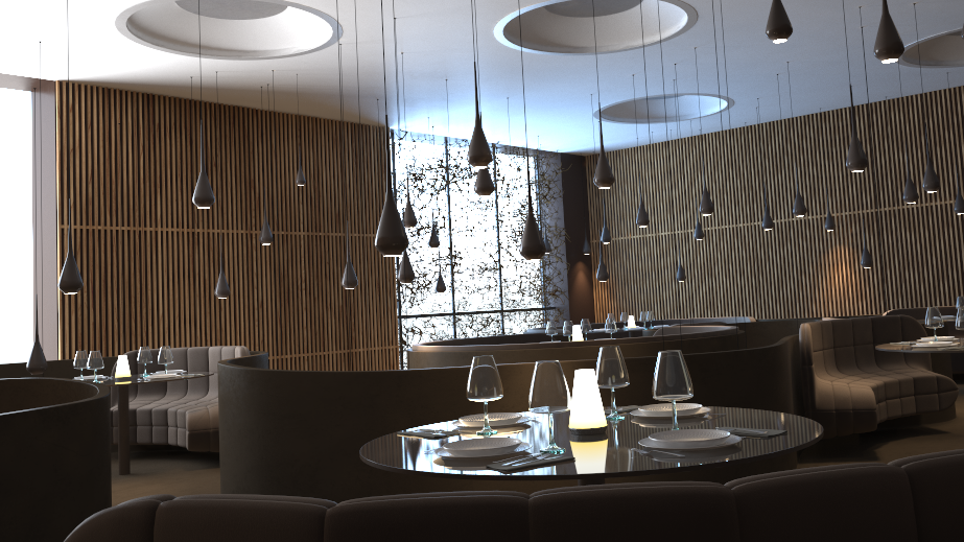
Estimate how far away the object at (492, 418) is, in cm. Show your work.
Endpoints: (459, 422), (525, 418)
True span ~ 27.6 cm
Apparent span = sqrt((525 - 459)**2 + (422 - 418)**2) = 66 px
Focal length ~ 930 px
Distance = focal length * true span / apparent span = 930 * 27.6 / 66 = 388.9 cm
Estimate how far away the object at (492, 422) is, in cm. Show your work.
Endpoints: (458, 422), (528, 420)
True span ~ 29.4 cm
Apparent span = sqrt((528 - 458)**2 + (422 - 420)**2) = 70 px
Distance = focal length * true span / apparent span = 930 * 29.4 / 70 = 390.6 cm
